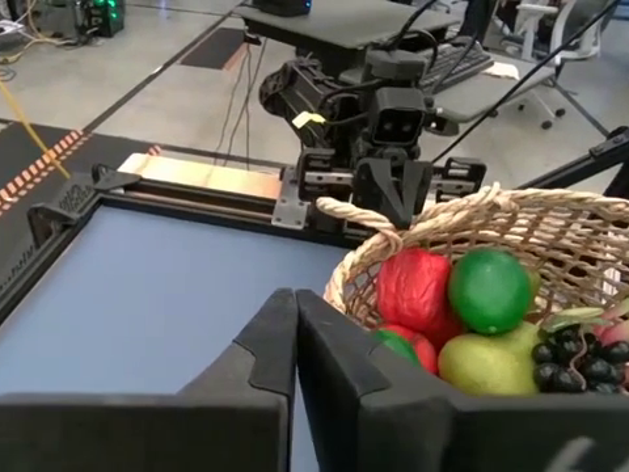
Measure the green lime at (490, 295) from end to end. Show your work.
Physical size ~ 7.6 cm
Edge pixels: (490, 249), (490, 333)
Apparent size = 333 - 249 = 84 px
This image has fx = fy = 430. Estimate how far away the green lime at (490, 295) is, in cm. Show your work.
Distance from the camera = focal length * physical size / apparent size = 430 * 7.6 / 84 = 38.9 cm
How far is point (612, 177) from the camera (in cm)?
54.5
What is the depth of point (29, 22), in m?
4.14
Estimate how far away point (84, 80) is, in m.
3.45
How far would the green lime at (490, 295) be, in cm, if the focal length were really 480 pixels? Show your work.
Distance from the camera = focal length * physical size / apparent size = 480 * 7.6 / 84 = 43.4 cm
